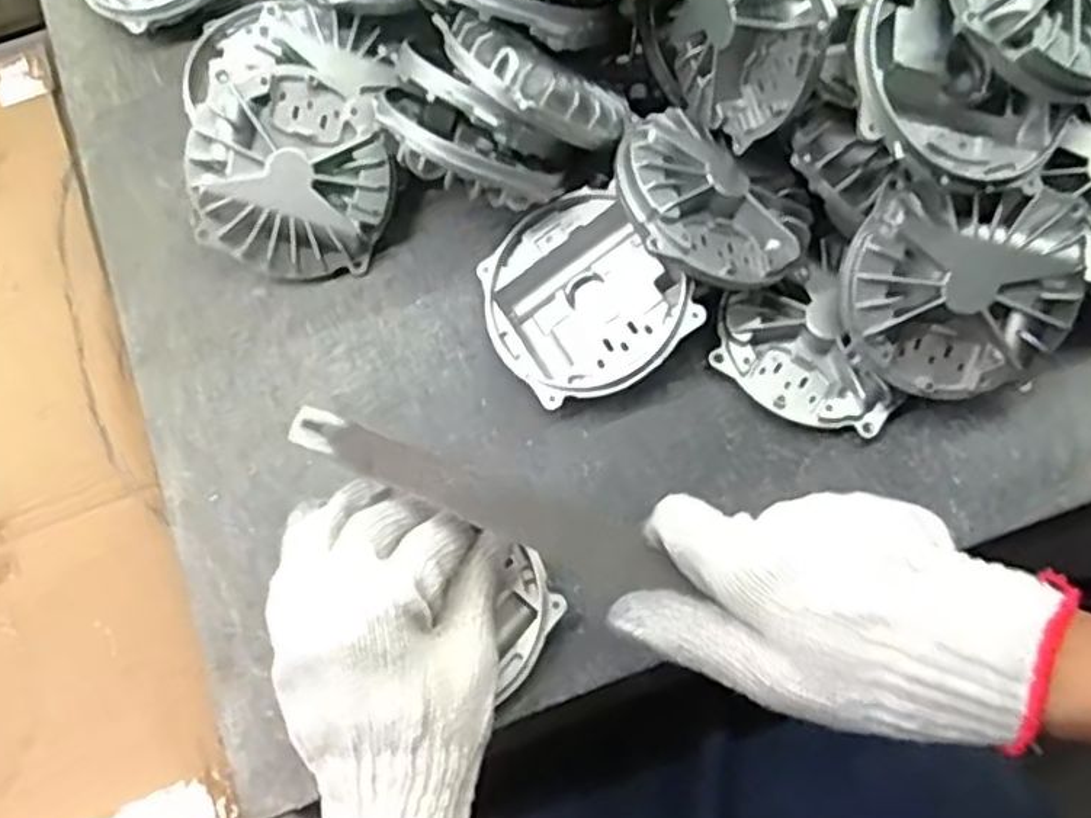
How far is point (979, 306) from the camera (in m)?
0.410
